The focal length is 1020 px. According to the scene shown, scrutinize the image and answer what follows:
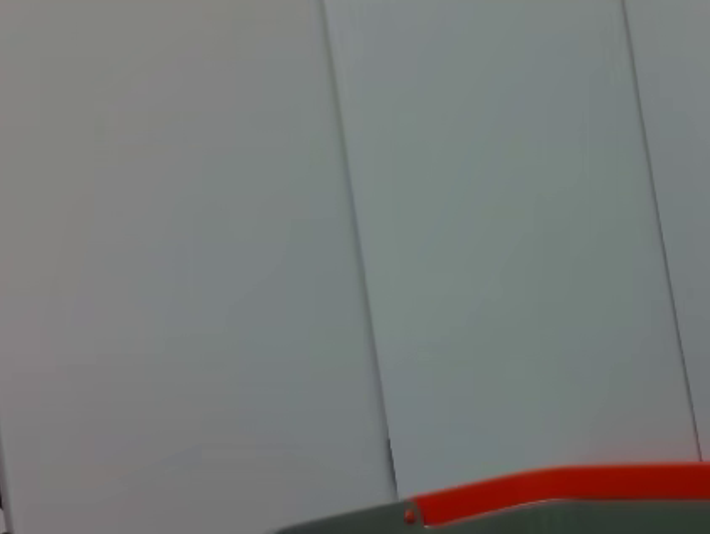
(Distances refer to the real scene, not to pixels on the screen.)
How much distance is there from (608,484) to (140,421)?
0.407m

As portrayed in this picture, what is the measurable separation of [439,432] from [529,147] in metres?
0.279

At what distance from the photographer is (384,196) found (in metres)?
0.988

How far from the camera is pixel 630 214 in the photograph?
0.731m

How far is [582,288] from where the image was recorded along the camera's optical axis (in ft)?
2.534

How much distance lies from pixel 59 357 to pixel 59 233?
107 millimetres

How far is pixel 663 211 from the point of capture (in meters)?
0.703

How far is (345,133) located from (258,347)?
0.239m

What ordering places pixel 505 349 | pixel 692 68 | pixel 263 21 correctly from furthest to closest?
pixel 263 21
pixel 505 349
pixel 692 68

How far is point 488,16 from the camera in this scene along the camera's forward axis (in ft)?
2.795

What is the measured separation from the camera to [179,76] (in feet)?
3.181

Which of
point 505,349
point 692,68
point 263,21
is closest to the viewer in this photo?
point 692,68

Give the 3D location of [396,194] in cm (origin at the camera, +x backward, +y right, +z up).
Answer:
(-97.2, 3.9, 6.9)

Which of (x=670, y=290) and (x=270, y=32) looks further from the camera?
(x=270, y=32)

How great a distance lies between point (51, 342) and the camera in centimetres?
87.4

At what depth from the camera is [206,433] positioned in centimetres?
91.8

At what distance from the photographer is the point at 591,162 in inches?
29.97

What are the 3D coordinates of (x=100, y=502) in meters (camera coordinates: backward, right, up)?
(-0.866, -0.212, -0.197)

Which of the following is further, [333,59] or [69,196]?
[333,59]

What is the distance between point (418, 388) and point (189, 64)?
1.215 ft

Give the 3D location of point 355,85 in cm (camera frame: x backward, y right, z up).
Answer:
(-101.5, 0.1, 17.9)

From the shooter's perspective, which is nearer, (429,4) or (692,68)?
(692,68)

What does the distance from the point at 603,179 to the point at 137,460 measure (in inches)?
18.00
